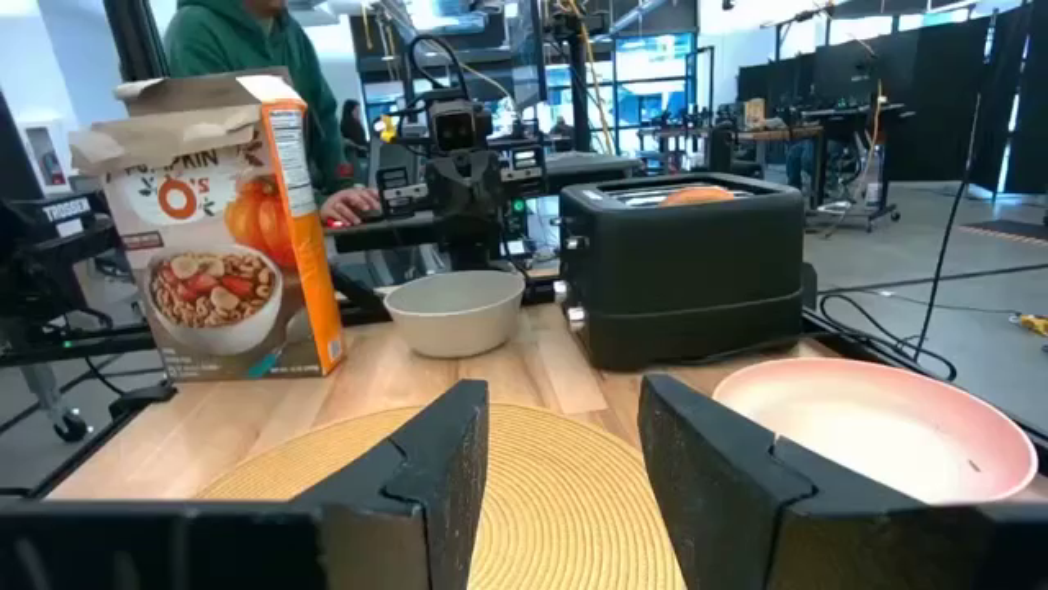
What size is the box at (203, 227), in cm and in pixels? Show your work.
Actual span ≈ 31.7 cm
Edges: (180, 79), (228, 377)
Span in pixels = √((228 - 180)² + (377 - 79)²) = 302 px
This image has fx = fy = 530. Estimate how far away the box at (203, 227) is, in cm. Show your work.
Depth = focal length · actual span / span in pixels = 530 · 31.7 / 302 = 55.6 cm
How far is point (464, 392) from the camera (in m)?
0.10
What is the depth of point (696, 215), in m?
0.50
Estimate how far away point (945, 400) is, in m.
0.41
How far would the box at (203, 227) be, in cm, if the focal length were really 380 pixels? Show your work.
Depth = focal length · actual span / span in pixels = 380 · 31.7 / 302 = 39.9 cm
